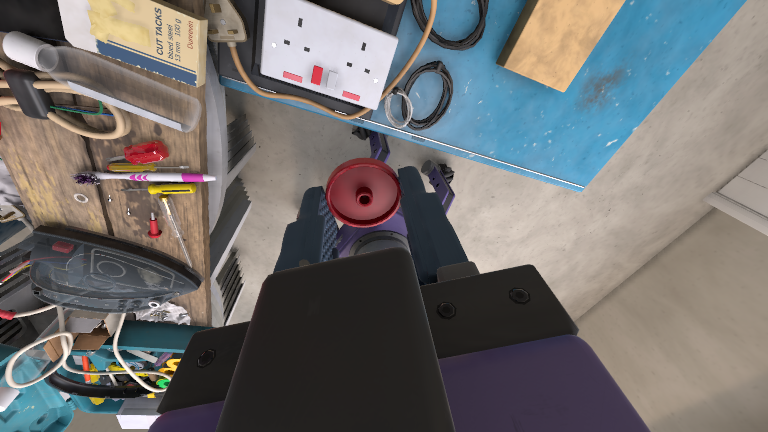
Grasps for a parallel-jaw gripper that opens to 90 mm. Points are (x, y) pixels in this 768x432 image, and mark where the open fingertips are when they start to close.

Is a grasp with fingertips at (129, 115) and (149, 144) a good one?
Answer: No

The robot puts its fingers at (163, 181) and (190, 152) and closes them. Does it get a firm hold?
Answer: No

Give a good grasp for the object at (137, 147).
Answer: [[137, 133], [160, 165]]

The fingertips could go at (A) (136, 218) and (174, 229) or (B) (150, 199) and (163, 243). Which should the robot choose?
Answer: B

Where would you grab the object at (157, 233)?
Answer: [[143, 218], [168, 228]]

